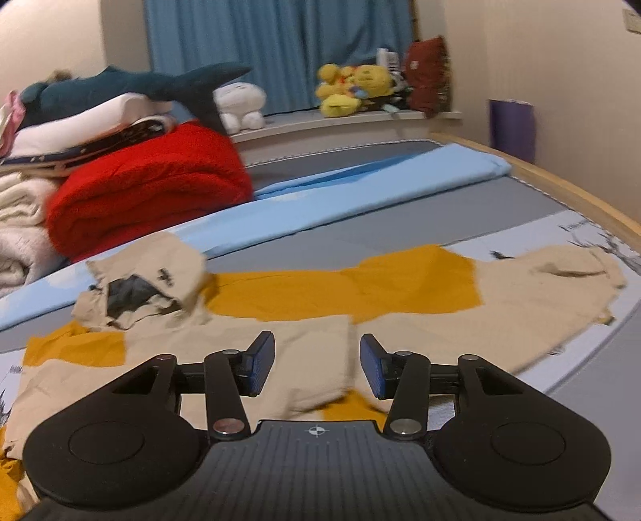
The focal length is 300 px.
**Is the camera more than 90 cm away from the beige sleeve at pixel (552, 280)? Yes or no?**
No.

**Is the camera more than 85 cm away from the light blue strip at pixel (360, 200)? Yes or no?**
No.

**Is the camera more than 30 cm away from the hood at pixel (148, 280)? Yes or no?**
Yes.

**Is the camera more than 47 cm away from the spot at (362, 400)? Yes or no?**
No.

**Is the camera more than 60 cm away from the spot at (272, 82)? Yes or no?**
Yes.

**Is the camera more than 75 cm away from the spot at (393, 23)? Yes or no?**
Yes.

